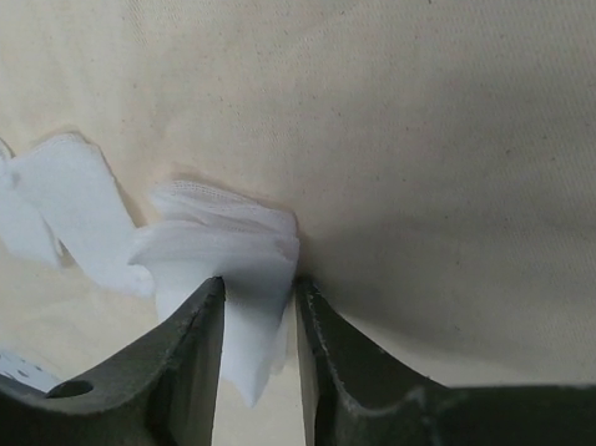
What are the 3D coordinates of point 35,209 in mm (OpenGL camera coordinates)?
(-102, 5, -185)

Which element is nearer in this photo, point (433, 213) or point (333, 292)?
point (433, 213)

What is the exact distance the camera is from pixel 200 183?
13.6cm

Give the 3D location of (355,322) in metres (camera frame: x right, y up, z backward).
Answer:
(0.017, -0.028, -0.142)

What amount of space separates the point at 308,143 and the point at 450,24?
4.1 centimetres

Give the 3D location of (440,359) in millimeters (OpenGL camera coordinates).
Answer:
(39, -37, -134)

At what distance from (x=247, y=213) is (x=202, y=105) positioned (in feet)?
0.103

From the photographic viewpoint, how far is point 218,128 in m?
0.122

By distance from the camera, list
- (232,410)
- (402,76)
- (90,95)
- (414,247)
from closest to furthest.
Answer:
(402,76) < (414,247) < (90,95) < (232,410)

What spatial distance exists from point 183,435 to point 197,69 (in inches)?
3.12

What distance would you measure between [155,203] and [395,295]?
0.077 meters

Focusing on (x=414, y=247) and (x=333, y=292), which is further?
(x=333, y=292)

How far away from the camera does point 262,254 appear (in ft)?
0.454

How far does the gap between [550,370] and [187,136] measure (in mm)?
109

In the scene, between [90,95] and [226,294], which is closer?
[90,95]

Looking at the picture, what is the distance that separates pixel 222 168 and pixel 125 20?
0.043m

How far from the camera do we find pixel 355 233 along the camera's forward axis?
0.399 ft

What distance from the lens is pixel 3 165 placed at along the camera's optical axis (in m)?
0.177

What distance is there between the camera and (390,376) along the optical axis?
7.8 centimetres

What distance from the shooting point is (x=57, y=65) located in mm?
136

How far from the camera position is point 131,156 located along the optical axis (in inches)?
5.67

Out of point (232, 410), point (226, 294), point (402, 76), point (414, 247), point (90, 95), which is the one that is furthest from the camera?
point (232, 410)

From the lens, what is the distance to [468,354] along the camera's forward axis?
12.9 centimetres
